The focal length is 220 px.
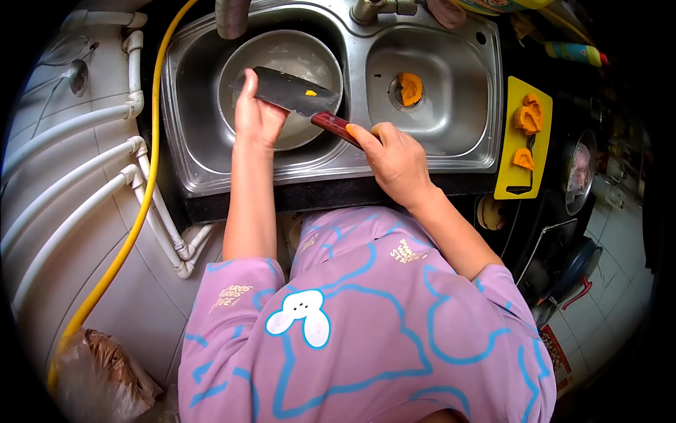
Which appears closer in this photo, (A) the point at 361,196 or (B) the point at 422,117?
(A) the point at 361,196

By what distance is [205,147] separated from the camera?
41.8 cm

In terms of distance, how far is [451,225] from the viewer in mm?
287

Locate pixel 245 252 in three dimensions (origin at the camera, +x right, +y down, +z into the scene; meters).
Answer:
(-0.128, 0.052, 0.311)

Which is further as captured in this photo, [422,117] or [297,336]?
[422,117]

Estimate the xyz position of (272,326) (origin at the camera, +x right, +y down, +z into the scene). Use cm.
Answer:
(-5.1, 9.7, 17.2)

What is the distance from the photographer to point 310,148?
1.472 ft

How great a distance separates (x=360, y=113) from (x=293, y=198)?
8.57 inches

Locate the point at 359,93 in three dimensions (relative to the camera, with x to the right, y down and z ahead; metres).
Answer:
(0.056, -0.229, 0.346)

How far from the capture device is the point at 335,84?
429 mm

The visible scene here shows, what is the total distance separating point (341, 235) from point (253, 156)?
206 mm

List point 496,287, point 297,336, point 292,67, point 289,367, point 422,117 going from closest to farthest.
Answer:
point 289,367, point 297,336, point 496,287, point 292,67, point 422,117

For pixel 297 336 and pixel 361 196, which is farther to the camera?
pixel 361 196

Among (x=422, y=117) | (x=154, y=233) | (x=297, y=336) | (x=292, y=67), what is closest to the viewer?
(x=297, y=336)

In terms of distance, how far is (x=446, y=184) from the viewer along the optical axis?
427 millimetres

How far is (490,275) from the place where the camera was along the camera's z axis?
243mm

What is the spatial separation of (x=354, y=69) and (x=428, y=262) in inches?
13.49

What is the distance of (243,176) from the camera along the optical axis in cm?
29.4

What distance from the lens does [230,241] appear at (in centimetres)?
31.3

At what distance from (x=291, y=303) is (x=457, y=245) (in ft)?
0.812

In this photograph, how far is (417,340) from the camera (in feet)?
0.496

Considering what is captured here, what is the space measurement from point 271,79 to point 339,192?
261mm

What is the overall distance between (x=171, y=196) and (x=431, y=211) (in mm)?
495
